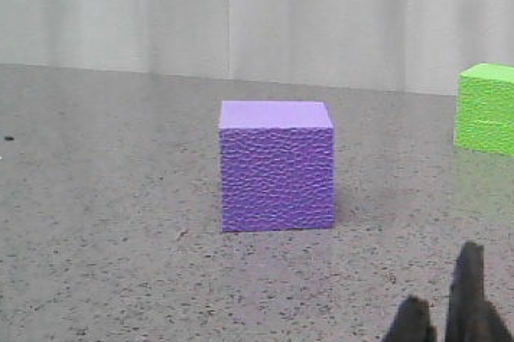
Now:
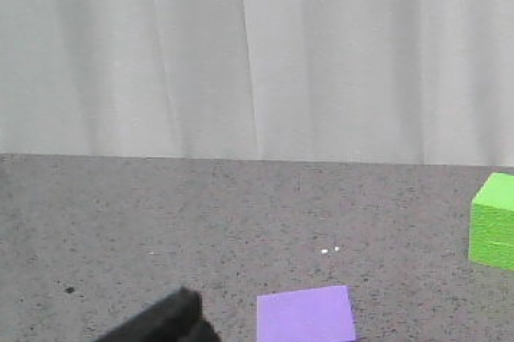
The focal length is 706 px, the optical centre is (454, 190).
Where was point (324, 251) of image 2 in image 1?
hidden
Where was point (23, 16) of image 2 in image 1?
out of view
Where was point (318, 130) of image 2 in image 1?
[296, 49]
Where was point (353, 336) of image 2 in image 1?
[329, 126]
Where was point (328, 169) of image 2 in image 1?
[304, 89]
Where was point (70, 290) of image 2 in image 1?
[9, 139]
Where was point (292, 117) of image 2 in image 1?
[269, 33]
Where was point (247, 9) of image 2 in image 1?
out of view
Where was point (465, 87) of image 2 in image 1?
[452, 8]
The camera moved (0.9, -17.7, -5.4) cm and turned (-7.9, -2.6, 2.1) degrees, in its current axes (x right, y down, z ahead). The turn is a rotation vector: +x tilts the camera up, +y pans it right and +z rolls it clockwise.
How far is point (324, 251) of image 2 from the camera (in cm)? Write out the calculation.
Match in image 1: hidden, so can't triangulate
Depth by eye ≈ 63.0 cm
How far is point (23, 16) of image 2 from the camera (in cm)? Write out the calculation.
Match in image 1: out of view, so can't triangulate
Depth by eye ≈ 73.4 cm
